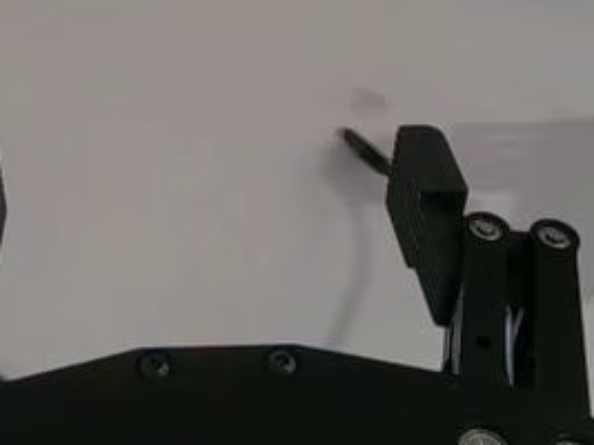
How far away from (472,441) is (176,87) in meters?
0.342

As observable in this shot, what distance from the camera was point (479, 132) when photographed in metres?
0.404

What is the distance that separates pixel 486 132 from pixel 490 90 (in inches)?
1.25

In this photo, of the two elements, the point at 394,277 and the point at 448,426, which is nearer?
the point at 448,426

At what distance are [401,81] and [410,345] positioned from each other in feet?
0.501

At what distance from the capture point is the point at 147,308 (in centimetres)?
34.0

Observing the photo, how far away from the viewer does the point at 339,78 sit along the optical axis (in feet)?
1.420

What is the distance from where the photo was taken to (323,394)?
0.374 feet

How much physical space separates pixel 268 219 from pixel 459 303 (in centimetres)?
22.7

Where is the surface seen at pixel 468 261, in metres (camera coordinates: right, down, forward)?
(0.027, 0.006, 0.149)

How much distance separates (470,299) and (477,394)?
0.096 ft

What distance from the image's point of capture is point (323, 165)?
0.390 meters

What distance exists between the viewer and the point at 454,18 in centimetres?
46.7

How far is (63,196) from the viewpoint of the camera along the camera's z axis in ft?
1.240

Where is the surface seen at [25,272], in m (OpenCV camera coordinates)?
(-0.110, 0.021, 0.350)

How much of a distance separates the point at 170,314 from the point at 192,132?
0.103 m

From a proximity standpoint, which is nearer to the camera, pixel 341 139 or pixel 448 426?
pixel 448 426

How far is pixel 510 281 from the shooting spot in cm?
15.0

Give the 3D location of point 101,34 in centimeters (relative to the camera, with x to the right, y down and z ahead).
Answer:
(-10.6, -10.2, 46.3)

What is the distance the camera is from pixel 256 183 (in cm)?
38.3
